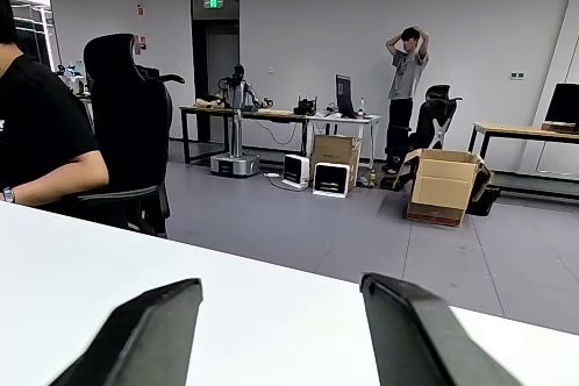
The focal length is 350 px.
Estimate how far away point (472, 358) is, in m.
0.060
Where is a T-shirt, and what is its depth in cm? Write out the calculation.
Pixel: (29, 124)
Opposite edges: (4, 73), (48, 172)
Size in pixels = sqrt((48 - 4)^2 + (172 - 73)^2) = 108 px
True size: about 25.5 cm
Depth = focal length * true size / size in pixels = 350 * 25.5 / 108 = 82.6 cm
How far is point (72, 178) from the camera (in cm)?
86.9
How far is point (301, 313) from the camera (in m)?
0.351
